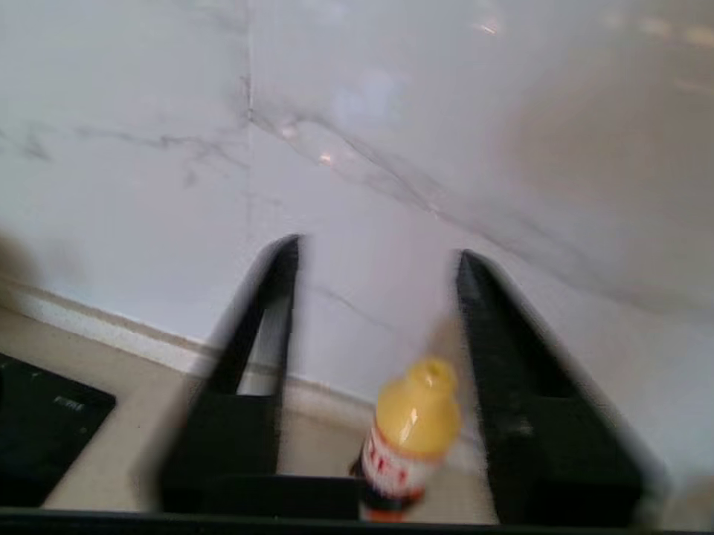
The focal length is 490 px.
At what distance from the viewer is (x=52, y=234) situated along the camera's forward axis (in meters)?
0.46

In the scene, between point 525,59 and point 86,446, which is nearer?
point 525,59

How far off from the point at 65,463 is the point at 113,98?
1.077 ft

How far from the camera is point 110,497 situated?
41.5 cm

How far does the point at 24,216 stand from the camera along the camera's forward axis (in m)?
0.46

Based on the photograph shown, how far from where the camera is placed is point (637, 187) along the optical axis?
0.30 metres

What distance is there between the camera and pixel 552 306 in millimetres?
372

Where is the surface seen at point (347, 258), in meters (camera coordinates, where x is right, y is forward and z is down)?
(-0.008, 0.394, -0.007)

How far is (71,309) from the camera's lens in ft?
1.70

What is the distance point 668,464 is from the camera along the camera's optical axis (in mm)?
444

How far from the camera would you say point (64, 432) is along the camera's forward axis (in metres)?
0.45

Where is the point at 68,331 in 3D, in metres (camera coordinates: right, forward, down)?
(-0.334, 0.539, 0.073)

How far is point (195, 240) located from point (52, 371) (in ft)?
0.77

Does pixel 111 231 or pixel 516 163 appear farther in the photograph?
pixel 111 231

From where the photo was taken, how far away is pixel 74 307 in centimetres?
51.9

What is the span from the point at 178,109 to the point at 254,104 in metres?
0.06

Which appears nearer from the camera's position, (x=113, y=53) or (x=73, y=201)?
(x=113, y=53)

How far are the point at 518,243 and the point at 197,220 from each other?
0.851 feet

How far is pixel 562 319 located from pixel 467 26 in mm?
224

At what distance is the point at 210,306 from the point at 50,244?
0.575 ft

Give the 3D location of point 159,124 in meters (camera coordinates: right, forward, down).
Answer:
(-0.149, 0.359, -0.108)
